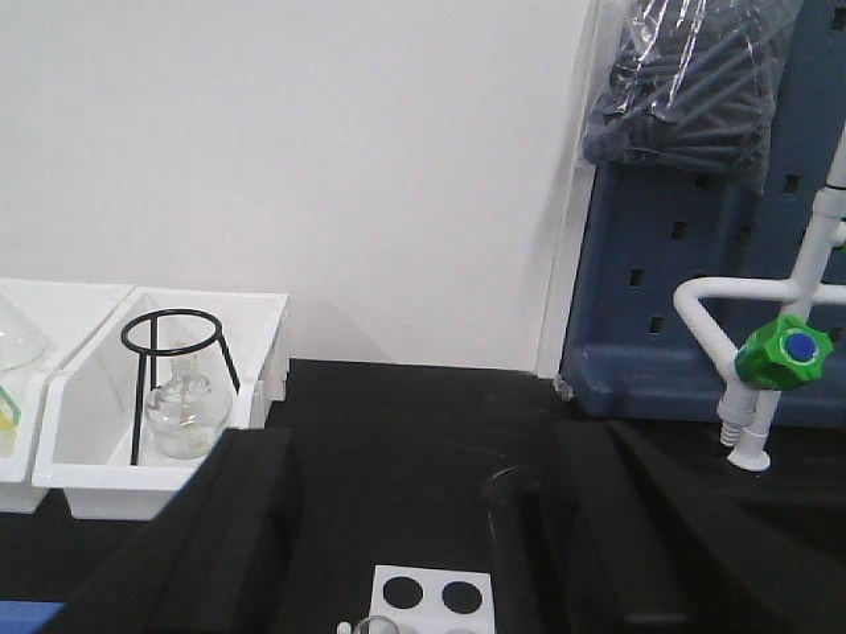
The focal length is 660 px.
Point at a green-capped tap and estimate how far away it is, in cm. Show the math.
Pixel: (783, 355)
Endpoints: (765, 388), (804, 323)
Size in pixels = sqrt((804 - 765)^2 + (388 - 323)^2) = 76 px
Actual size ≈ 4.6 cm
Depth = focal length * actual size / size in pixels = 660 * 4.6 / 76 = 39.9 cm
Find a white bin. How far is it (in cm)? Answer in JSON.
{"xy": [86, 436], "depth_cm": 54.3}
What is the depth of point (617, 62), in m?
0.576
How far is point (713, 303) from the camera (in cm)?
72.0
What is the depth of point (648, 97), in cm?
57.4
